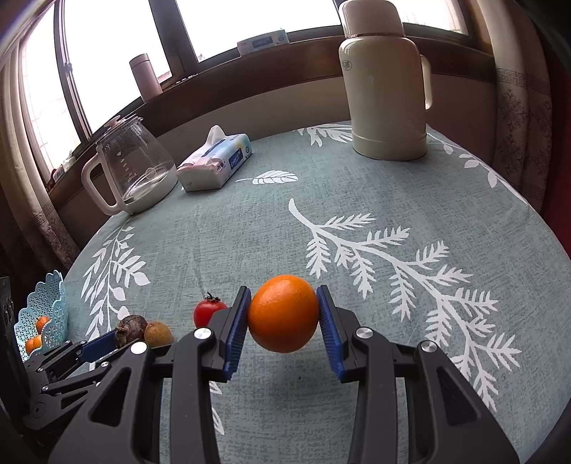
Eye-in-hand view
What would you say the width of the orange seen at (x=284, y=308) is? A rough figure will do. 3 centimetres
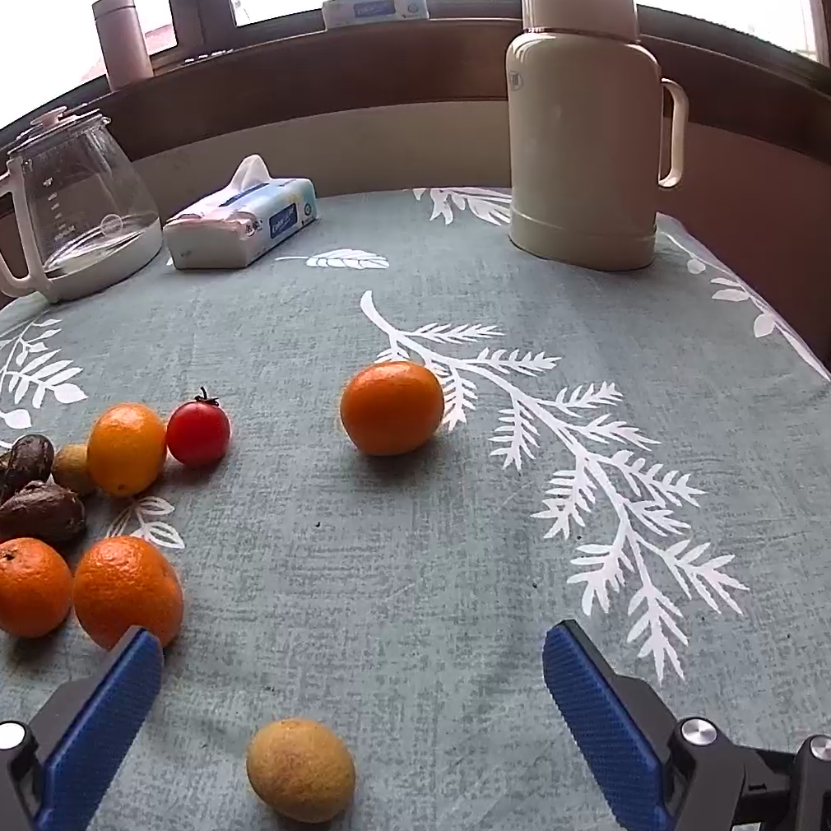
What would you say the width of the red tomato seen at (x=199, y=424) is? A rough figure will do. 3 centimetres
